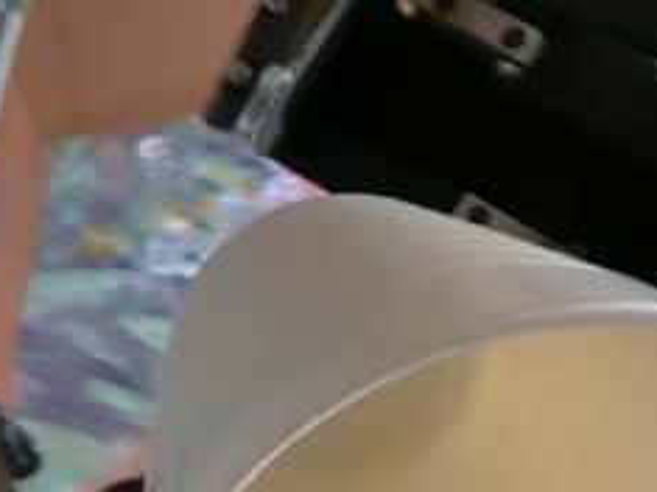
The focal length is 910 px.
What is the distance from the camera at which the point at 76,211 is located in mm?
1014

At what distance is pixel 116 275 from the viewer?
1073 mm

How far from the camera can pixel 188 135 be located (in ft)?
3.230

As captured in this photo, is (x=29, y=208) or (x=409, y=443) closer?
(x=409, y=443)

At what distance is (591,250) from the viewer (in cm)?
24.3

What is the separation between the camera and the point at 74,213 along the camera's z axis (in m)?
1.015

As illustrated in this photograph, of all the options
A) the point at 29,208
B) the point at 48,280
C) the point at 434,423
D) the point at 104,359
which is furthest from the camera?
the point at 104,359

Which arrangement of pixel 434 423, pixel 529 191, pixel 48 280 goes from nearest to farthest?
1. pixel 434 423
2. pixel 529 191
3. pixel 48 280

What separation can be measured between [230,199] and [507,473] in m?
0.926

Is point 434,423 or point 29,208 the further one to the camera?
point 29,208

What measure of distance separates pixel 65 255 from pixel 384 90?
2.835 feet

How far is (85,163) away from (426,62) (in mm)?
799

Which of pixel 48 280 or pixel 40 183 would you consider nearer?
pixel 40 183

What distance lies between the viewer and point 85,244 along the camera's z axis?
1.040 m

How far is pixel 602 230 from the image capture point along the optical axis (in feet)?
0.792

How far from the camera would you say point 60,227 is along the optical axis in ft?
3.347

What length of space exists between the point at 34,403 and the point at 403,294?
3.694ft

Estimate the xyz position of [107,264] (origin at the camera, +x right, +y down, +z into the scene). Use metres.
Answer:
(-0.265, 0.022, 1.061)

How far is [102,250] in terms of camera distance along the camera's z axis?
1050 millimetres

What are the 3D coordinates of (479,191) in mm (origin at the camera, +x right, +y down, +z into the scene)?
(37, -14, 246)

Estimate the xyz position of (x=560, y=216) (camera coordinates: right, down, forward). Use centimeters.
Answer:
(5.6, -0.7, 24.3)
